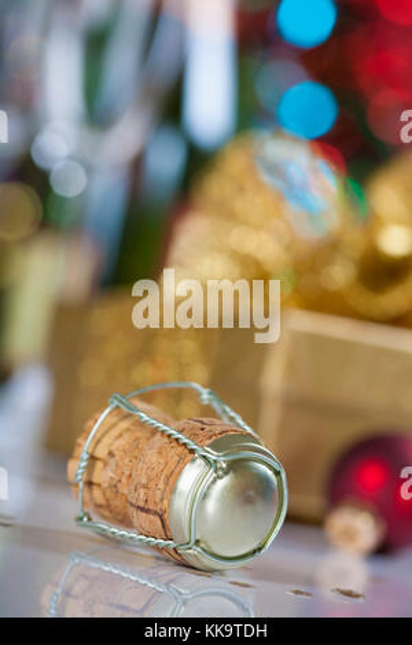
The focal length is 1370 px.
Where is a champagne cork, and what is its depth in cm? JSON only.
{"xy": [172, 481], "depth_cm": 30.7}
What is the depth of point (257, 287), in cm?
47.0
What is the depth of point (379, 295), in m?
0.453
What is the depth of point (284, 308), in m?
0.457
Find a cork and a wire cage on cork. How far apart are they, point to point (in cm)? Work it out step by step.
Cork: at (139, 468), depth ≈ 32.0 cm
Wire cage on cork: at (202, 483), depth ≈ 30.1 cm
Gap in the image plane ≈ 1.5 cm
Depth gap = 32.0 − 30.1 = 1.9 cm
Straight-line distance = √(gap in the image plane² + depth gap²) = √(1.5² + 1.9²) = 2.4 cm
